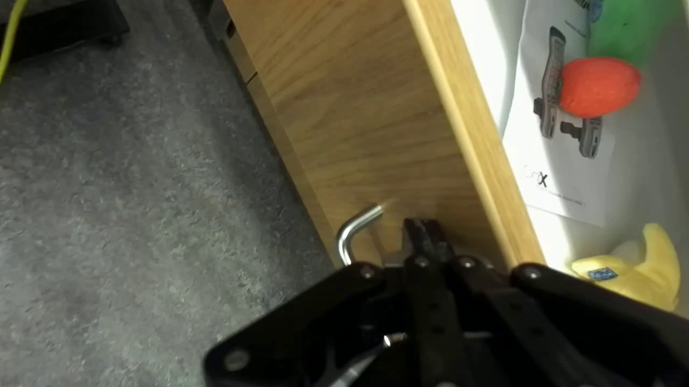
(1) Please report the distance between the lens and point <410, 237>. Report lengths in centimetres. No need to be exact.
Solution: approximately 15 centimetres
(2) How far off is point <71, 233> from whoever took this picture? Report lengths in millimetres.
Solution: approximately 816 millimetres
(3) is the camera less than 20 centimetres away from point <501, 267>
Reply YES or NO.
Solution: YES
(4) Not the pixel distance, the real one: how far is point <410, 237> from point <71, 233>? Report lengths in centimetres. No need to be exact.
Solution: approximately 89 centimetres
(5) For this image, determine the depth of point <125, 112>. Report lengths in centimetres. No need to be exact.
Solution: approximately 85 centimetres
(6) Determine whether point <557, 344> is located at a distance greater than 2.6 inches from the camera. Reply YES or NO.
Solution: YES
